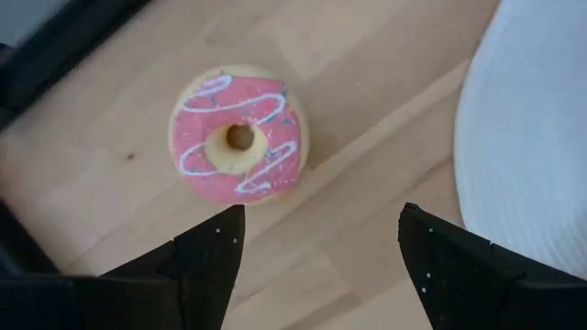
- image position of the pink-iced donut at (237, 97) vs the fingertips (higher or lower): higher
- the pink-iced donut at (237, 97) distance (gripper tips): 3.3 in
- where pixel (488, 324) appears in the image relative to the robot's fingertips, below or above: below
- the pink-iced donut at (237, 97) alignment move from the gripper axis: 1.6 in to the left / 1.5 in up
